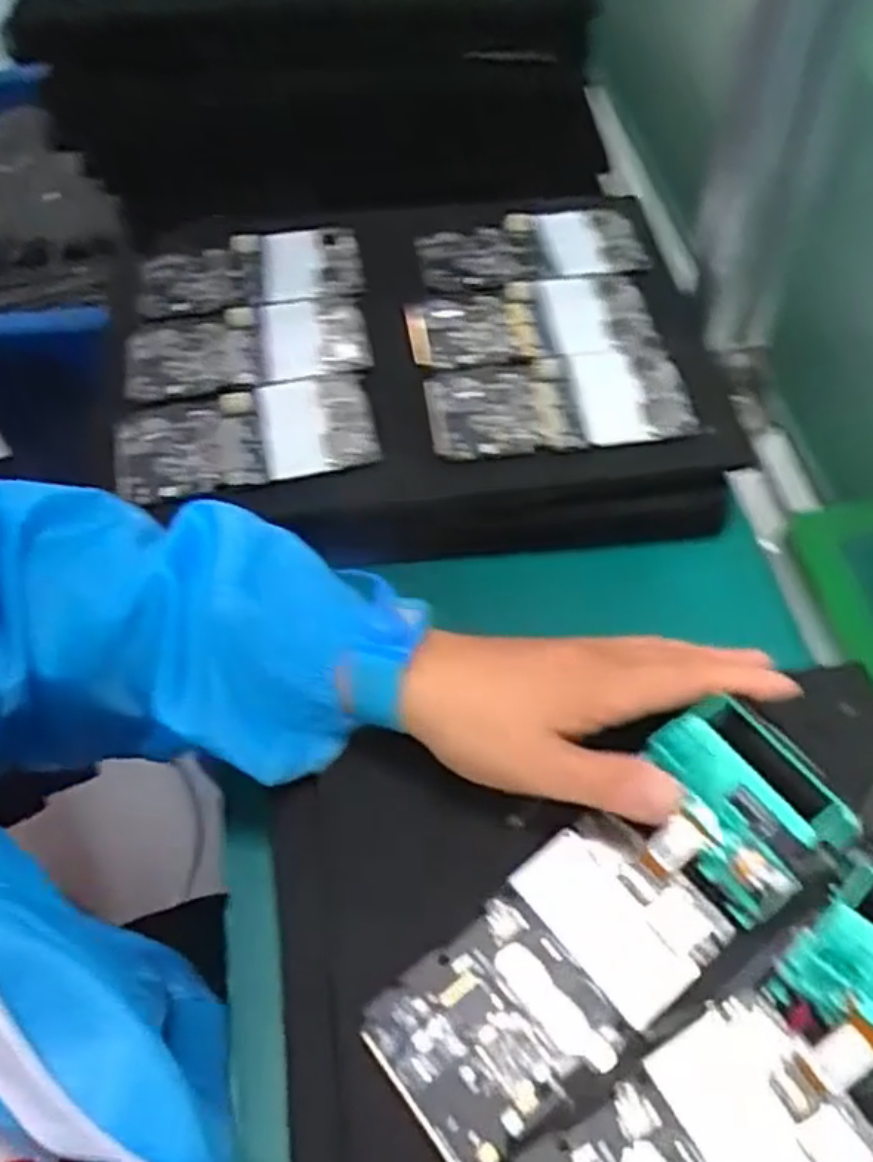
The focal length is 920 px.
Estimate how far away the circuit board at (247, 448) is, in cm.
47.8
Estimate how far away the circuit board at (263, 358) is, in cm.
51.2
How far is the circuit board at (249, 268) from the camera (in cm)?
54.6
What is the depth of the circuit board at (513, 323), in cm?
52.2
